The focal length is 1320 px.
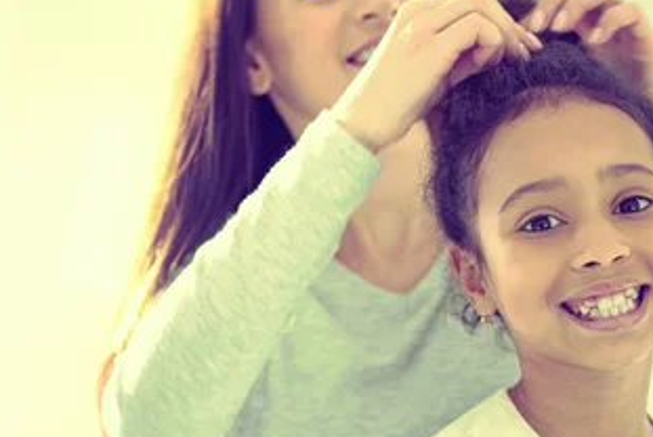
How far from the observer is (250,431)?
127 centimetres

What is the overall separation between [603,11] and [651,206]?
197 mm

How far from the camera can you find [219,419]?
1068mm

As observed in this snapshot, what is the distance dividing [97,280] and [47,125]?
0.93 ft

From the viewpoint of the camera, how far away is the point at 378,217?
52.9 inches

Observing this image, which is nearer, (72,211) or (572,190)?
(572,190)

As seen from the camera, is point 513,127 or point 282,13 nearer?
point 513,127

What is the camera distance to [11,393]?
2281 mm

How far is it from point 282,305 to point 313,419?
0.26 metres

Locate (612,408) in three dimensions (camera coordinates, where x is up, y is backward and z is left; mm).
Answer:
(-144, -985, -217)

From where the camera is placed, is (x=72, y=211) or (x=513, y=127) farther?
(x=72, y=211)

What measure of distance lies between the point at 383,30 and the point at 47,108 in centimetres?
113

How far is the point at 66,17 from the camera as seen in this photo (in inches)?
93.3

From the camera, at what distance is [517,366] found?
4.06 ft

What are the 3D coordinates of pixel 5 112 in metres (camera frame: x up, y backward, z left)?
(0.18, -2.31, 0.55)

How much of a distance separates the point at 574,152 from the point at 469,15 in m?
0.13

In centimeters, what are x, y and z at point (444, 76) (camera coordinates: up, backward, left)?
(11, -98, -9)

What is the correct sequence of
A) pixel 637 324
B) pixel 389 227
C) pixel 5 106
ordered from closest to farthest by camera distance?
pixel 637 324 → pixel 389 227 → pixel 5 106

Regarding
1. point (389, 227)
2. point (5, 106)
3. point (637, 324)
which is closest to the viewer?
point (637, 324)

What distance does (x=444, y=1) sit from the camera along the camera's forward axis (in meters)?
0.99

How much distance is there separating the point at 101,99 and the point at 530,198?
156 cm

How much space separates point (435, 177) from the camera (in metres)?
1.08

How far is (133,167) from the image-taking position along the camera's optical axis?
2426 millimetres
